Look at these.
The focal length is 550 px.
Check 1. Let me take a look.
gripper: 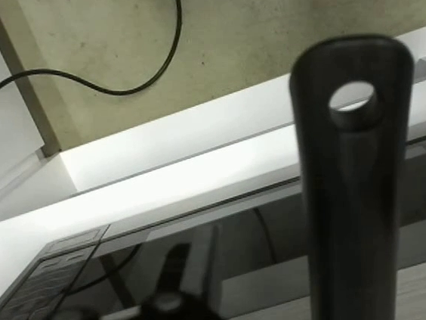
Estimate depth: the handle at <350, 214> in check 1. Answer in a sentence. The handle at <350, 214> in check 1 appears at a camera distance of 0.144 meters.
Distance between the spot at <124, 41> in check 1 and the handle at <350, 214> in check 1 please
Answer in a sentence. The Euclidean distance from the spot at <124, 41> in check 1 to the handle at <350, 214> in check 1 measures 1.117 meters.
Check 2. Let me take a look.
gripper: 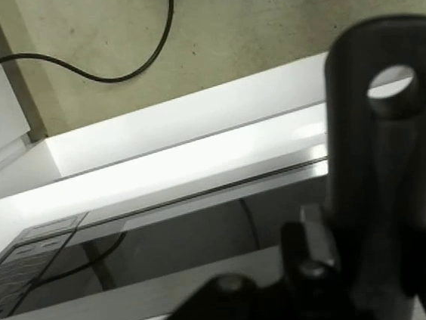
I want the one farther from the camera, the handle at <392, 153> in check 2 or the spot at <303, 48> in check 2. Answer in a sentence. Between the handle at <392, 153> in check 2 and the spot at <303, 48> in check 2, the more distant from the lens is the spot at <303, 48> in check 2.
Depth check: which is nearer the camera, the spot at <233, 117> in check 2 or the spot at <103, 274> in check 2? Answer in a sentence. Between the spot at <233, 117> in check 2 and the spot at <103, 274> in check 2, the lens is nearest to the spot at <103, 274> in check 2.
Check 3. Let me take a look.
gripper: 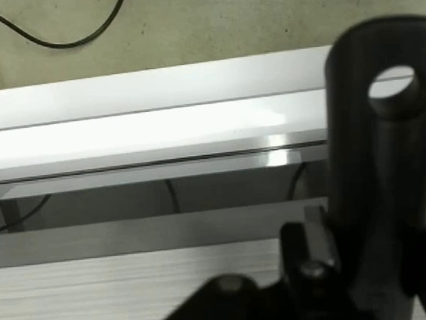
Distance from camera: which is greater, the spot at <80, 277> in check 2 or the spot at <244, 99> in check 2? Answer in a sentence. Between the spot at <80, 277> in check 2 and the spot at <244, 99> in check 2, the one lying at greater depth is the spot at <244, 99> in check 2.
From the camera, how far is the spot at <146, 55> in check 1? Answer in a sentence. In camera coordinates, the spot at <146, 55> in check 1 has a depth of 1.209 meters.
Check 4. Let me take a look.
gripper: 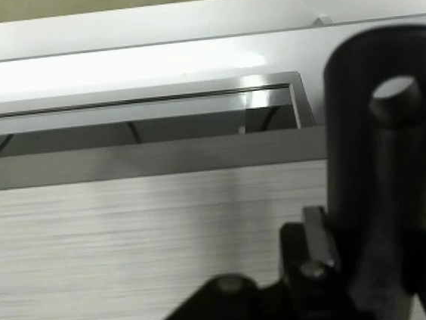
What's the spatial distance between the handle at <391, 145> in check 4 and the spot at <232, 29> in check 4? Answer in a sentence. A string stretched from the handle at <391, 145> in check 4 to the spot at <232, 29> in check 4 would measure 0.941 meters.
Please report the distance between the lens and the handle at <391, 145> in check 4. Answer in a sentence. The distance between the lens and the handle at <391, 145> in check 4 is 0.126 meters.
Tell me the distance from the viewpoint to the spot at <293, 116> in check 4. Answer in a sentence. The depth at the spot at <293, 116> in check 4 is 0.486 meters.
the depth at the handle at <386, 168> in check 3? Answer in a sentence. The z-distance from the camera to the handle at <386, 168> in check 3 is 0.129 meters.
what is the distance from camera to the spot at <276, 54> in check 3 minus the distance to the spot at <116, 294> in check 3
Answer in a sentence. The difference in camera distance, the spot at <276, 54> in check 3 minus the spot at <116, 294> in check 3, is 0.790 meters.
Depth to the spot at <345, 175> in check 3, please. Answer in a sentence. The spot at <345, 175> in check 3 sits 0.135 meters from the camera.
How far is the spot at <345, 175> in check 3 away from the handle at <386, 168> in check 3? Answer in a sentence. The direct distance between the spot at <345, 175> in check 3 and the handle at <386, 168> in check 3 works out to 0.010 meters.
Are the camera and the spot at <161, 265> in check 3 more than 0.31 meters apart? no
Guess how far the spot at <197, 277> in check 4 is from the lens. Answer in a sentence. Looking through the camera, the spot at <197, 277> in check 4 is about 0.245 meters away.
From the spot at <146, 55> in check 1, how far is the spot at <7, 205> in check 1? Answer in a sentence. The spot at <7, 205> in check 1 lies at a distance from the spot at <146, 55> in check 1 of about 0.450 meters.
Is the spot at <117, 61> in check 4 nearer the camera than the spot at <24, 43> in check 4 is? yes
